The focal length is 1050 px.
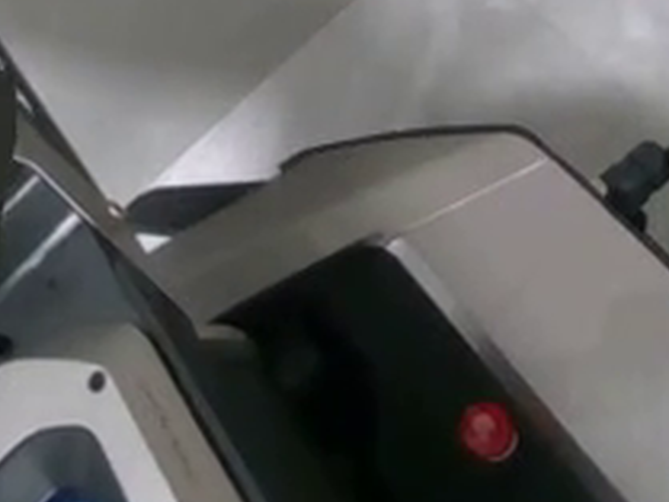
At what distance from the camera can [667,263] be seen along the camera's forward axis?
639mm

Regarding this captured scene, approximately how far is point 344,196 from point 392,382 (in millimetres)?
120

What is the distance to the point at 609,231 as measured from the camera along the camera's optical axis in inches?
25.05

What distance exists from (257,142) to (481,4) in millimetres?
247

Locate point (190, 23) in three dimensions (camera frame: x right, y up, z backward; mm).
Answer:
(-129, 201, -908)

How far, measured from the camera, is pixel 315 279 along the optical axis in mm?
668

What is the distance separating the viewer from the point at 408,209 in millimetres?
661

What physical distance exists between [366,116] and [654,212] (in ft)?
0.909

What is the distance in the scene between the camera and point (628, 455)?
24.50 inches

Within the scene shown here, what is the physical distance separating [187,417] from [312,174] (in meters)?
0.258

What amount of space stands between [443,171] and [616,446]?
7.54 inches

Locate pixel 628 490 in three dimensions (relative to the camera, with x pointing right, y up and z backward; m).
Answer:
(0.167, -0.135, -0.618)

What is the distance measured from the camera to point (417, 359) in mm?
653

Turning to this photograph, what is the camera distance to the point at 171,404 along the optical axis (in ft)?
1.530

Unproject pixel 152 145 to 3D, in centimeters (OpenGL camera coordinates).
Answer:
(-17.7, 10.4, -100.5)

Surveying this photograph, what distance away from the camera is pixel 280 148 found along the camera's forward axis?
97.2 centimetres

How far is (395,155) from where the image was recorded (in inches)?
26.49
